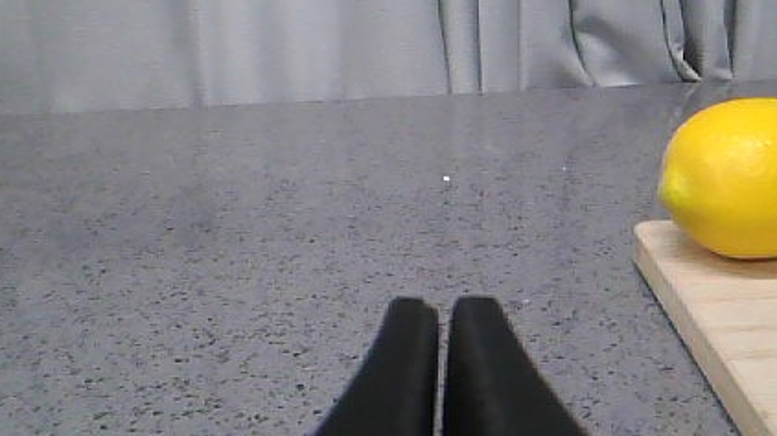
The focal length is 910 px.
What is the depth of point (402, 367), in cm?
9.3
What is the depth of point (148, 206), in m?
0.508
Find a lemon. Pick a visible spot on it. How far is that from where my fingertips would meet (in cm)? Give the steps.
Where the fingertips would meet: pixel (441, 362), depth ~ 11.6 cm
Lemon: pixel (765, 177), depth ~ 34.1 cm
Ahead = object depth - fingertip depth = 34.1 - 11.6 = 22.5 cm
Right of the fingertips ~ 12.0 cm
Down from the fingertips ~ -0.6 cm
Distance = sqrt(ahead**2 + right**2 + down**2) = sqrt(22.5**2 + 12.0**2 + (-0.6)**2) = 25.5 cm
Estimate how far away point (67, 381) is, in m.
0.336
